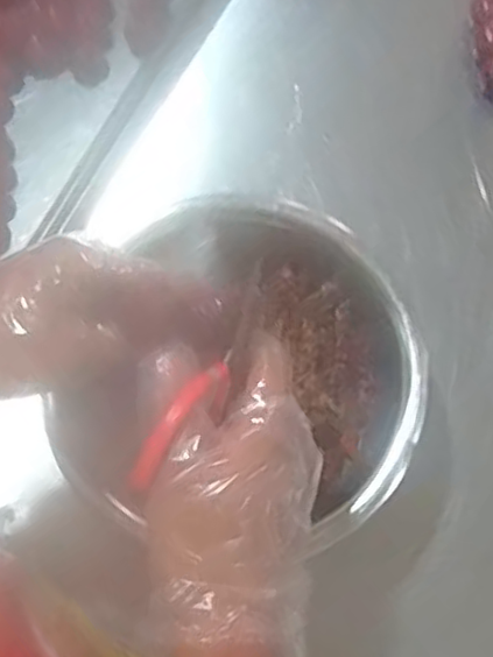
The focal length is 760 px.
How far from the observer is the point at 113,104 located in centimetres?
75.6

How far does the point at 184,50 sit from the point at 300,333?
0.319 m

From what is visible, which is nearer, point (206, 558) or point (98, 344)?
point (206, 558)

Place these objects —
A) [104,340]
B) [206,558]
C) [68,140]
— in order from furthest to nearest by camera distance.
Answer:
[68,140] > [104,340] > [206,558]

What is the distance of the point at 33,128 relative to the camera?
746mm

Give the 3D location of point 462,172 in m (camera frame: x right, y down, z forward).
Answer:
(0.213, -0.153, 0.763)

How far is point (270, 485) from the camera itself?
0.390 m

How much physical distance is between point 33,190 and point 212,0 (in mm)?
261

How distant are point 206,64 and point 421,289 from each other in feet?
0.999

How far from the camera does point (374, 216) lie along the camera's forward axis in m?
0.747

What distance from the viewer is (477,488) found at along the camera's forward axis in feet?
2.168

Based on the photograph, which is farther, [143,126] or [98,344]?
[143,126]

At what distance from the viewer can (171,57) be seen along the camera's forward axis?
2.495ft

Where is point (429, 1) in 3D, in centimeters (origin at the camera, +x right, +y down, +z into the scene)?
(18.7, -33.3, 80.0)

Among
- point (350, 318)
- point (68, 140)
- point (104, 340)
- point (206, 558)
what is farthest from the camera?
point (68, 140)

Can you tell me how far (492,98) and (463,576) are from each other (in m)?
0.466

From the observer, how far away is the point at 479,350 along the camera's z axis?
715mm

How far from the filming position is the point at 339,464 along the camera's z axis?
24.69 inches

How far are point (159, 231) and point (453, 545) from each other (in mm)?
365

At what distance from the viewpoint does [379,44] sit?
793 mm

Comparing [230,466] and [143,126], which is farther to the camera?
[143,126]

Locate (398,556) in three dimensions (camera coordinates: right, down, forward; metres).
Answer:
(0.129, 0.195, 0.635)

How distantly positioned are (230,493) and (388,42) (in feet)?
1.893
